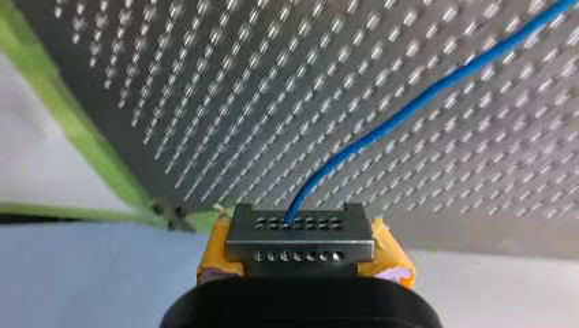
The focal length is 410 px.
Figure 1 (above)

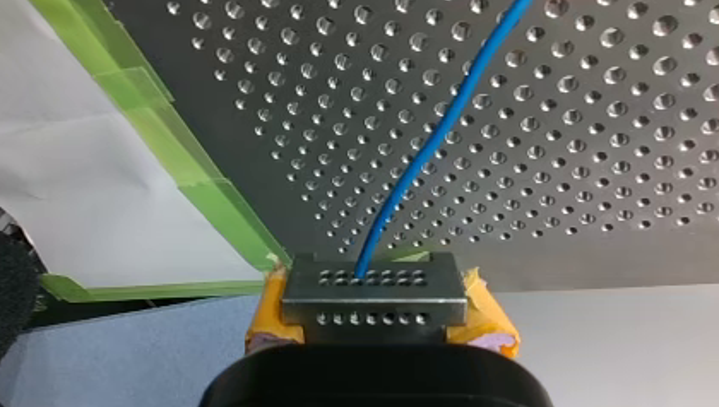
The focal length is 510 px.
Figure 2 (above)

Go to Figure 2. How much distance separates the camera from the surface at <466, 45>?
about 24.1 cm

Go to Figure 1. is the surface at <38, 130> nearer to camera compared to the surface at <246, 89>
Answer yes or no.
no

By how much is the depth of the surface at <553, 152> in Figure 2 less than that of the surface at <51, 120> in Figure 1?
10.1 cm

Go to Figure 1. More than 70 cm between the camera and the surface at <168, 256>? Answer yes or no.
no

